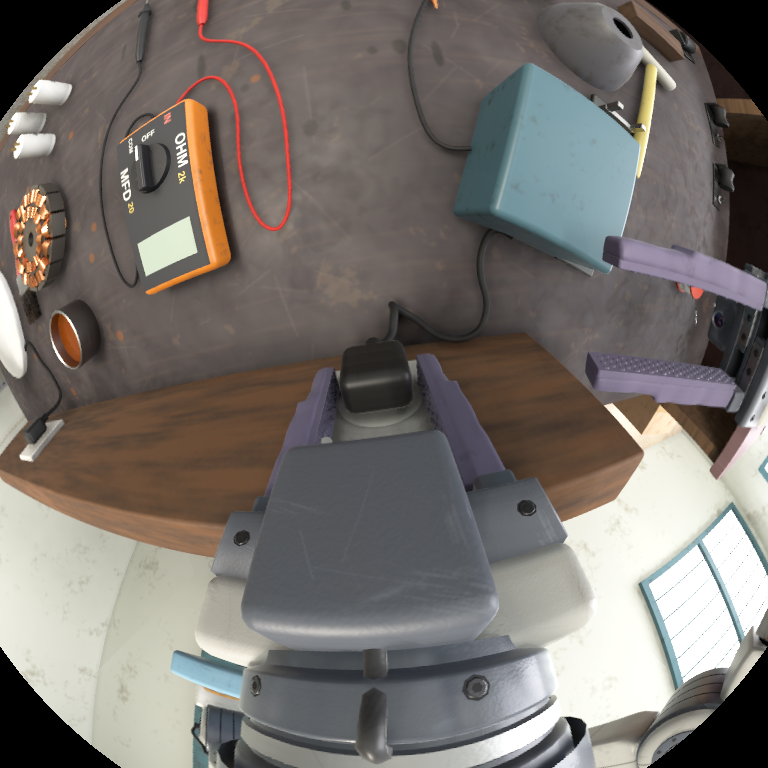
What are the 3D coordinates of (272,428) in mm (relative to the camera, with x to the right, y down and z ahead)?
(-69, 28, 163)

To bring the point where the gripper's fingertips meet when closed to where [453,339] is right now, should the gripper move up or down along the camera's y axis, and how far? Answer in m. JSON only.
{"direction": "up", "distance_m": 0.029}

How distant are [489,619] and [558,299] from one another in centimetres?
26.8

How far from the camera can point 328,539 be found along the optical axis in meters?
0.032

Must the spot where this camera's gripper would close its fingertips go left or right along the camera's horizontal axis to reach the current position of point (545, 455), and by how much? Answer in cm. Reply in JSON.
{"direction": "right", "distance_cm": 8.3}

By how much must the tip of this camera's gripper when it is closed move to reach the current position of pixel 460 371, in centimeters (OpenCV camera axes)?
(5.8, -0.2, 2.2)

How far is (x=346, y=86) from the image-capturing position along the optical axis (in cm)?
11.8

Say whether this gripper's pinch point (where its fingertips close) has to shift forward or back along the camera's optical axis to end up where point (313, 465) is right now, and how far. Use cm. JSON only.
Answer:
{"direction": "back", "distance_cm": 12.3}

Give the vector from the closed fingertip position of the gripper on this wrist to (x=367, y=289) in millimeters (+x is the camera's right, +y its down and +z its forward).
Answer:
(-9, -67, 40)

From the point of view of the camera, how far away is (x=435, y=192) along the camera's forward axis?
17.0cm

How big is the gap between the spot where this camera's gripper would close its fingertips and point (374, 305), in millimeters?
73

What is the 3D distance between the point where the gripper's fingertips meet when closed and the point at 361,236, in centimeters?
10.4

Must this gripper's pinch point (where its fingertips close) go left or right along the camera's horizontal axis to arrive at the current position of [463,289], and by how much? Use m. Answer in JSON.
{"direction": "right", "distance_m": 0.069}

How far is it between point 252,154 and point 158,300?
6.04 inches

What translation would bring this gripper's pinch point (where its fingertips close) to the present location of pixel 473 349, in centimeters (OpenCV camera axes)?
(7.6, -2.1, 4.7)

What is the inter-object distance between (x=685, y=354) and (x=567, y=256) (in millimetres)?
379

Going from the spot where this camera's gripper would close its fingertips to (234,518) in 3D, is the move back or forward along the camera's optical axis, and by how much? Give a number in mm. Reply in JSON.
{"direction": "back", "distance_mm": 108}

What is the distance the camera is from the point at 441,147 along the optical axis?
15.0 centimetres

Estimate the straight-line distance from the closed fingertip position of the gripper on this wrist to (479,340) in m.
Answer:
0.109

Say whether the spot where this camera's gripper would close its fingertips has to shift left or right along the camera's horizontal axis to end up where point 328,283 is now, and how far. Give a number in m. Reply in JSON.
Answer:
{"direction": "left", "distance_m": 0.039}
